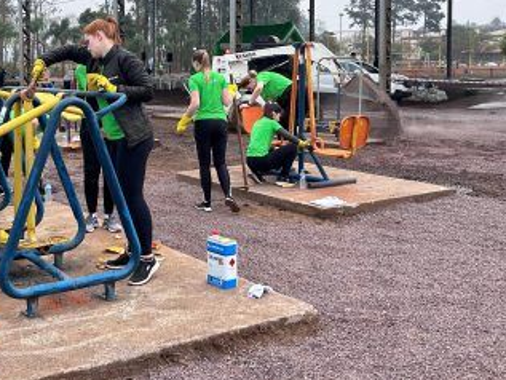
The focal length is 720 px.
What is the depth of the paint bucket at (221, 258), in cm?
427.7
